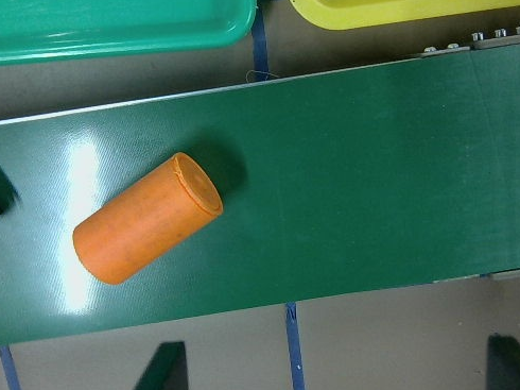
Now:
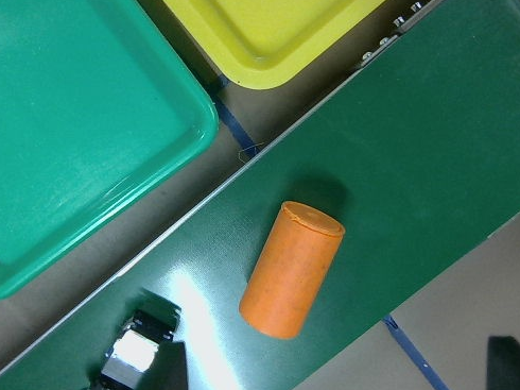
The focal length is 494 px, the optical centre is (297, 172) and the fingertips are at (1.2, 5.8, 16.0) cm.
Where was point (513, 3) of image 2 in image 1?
out of view
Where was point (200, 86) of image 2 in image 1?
out of view
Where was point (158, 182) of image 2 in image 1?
[150, 50]
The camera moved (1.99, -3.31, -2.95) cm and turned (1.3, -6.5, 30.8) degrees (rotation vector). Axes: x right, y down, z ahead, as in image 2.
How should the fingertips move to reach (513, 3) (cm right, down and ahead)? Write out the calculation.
Same point in image 1: out of view, so can't triangulate
Depth ≈ 32.4 cm
Right of the camera = (x - centre x) · depth / focal length = (513 - 297) · 32.4 / 494 = 14.2 cm
Down from the camera = (y - centre y) · depth / focal length = (3 - 172) · 32.4 / 494 = -11.1 cm
From the fingertips = (right, down, depth) - fingertips = (14.2, -11.1, 32.4) - (1.2, 5.8, 16.0) = (13.0, -16.9, 16.4) cm
Would closing now pinch that exact spot? no
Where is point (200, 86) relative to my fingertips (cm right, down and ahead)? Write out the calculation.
Same point in image 1: out of view, so can't triangulate
Depth ≈ 37.1 cm
Right of the camera = (x - centre x) · depth / focal length = (200 - 297) · 37.1 / 494 = -7.3 cm
Down from the camera = (y - centre y) · depth / focal length = (86 - 172) · 37.1 / 494 = -6.5 cm
From the fingertips = (right, down, depth) - fingertips = (-7.3, -6.5, 37.1) - (1.2, 5.8, 16.0) = (-8.5, -12.3, 21.1) cm
Would closing now pinch that exact spot? no
